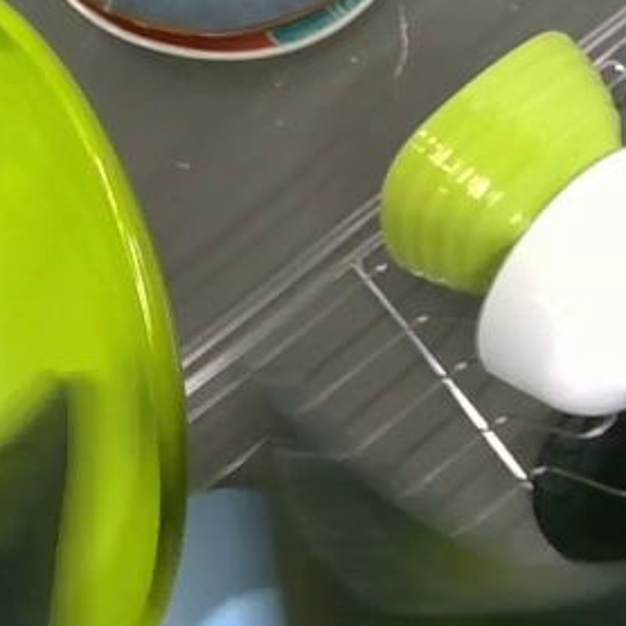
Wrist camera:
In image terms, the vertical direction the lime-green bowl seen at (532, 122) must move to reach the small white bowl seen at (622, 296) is down.
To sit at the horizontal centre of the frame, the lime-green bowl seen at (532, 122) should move left.
